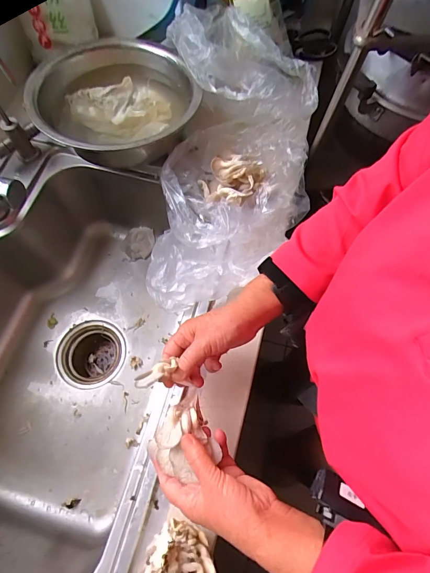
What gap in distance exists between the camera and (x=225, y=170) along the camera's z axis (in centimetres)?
53.0

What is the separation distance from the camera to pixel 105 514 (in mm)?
567

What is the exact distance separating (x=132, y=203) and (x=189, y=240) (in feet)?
0.81

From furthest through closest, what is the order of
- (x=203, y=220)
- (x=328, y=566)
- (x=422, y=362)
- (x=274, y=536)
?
(x=203, y=220), (x=274, y=536), (x=328, y=566), (x=422, y=362)

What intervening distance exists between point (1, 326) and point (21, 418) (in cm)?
18.4

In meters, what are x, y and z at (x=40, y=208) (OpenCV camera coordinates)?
(-0.346, -0.154, 0.661)

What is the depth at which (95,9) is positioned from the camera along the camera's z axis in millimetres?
658

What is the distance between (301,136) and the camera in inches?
23.08

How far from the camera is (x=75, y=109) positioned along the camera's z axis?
57.6 cm

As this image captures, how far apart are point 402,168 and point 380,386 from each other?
20.0 cm

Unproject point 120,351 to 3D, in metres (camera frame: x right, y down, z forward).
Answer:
(-0.194, 0.134, 0.684)

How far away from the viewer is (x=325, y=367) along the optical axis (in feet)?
0.96

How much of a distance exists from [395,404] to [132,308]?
57.3cm

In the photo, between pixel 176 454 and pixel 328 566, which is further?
pixel 176 454

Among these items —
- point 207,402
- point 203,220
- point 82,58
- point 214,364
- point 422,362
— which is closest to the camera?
point 422,362

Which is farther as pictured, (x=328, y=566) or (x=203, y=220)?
(x=203, y=220)

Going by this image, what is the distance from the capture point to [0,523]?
54.1 cm

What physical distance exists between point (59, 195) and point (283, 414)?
3.034ft

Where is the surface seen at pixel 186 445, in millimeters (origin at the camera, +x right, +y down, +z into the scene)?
(-30, 166, 347)

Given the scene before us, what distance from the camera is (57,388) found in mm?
656

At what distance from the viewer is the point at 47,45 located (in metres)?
0.63

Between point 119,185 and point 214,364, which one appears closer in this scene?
point 214,364

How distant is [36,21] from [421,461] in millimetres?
835
